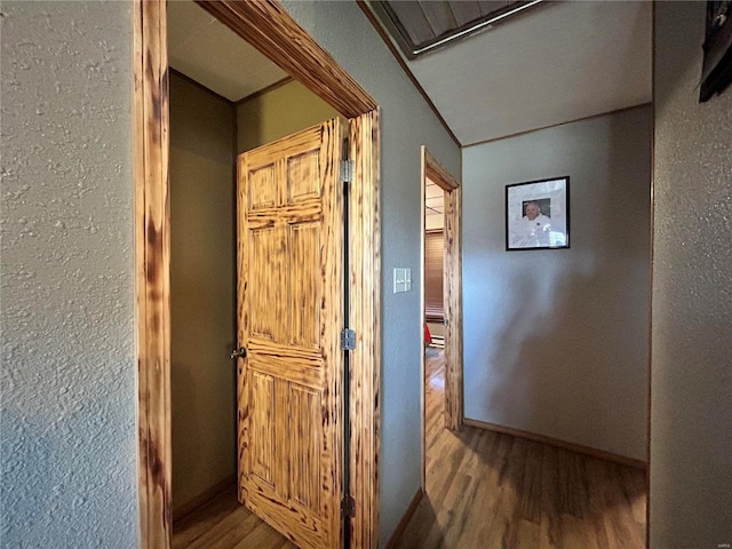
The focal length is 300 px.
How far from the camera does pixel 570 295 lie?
2303 mm

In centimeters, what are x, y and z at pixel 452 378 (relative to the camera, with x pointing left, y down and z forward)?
(-78, 93, 272)

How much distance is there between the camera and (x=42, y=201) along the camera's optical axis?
1.55ft

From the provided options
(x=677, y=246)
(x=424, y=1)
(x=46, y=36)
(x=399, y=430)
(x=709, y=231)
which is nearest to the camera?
(x=46, y=36)

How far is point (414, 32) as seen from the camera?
4.69 feet

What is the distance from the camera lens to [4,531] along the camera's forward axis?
44 cm

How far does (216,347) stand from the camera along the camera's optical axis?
6.39 ft

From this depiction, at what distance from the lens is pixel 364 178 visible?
4.36 ft

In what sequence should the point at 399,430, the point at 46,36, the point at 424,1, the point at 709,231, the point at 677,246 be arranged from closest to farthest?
the point at 46,36, the point at 709,231, the point at 677,246, the point at 424,1, the point at 399,430

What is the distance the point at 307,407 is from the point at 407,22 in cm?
187

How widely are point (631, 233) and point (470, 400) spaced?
181 cm

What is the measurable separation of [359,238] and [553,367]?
2033 millimetres

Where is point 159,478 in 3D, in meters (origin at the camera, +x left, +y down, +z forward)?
(0.40, 0.40, 0.59)

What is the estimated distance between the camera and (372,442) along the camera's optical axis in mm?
1340

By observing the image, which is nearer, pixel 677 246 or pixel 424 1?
pixel 677 246

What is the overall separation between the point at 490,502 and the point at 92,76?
8.14ft

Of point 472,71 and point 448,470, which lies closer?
point 472,71

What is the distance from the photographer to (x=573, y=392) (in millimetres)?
2324

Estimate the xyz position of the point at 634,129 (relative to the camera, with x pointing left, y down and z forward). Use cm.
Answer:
(-184, -99, 208)

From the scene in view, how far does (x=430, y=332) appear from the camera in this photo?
607 cm

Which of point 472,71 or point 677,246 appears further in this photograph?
point 472,71

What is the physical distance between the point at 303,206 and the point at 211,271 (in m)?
0.85

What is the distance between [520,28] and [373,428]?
1.95 metres
